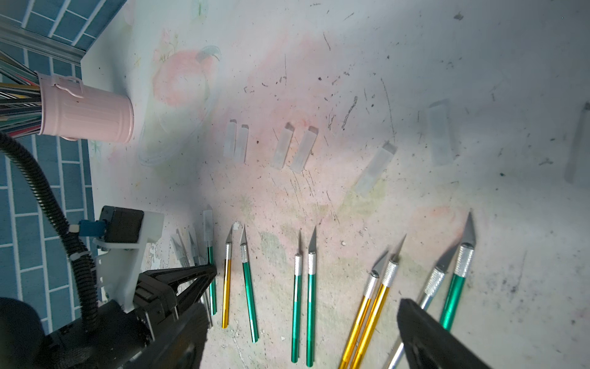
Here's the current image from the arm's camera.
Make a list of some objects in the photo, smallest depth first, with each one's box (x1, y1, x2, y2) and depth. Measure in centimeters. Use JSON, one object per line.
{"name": "green craft knife", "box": [440, 211, 476, 331], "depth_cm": 15.0}
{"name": "green craft knife", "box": [306, 228, 317, 367], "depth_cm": 21.4}
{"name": "green craft knife", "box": [291, 230, 303, 363], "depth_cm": 22.7}
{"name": "green craft knife", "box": [240, 226, 259, 343], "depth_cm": 26.5}
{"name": "pink metal bucket", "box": [37, 73, 134, 143], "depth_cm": 33.7}

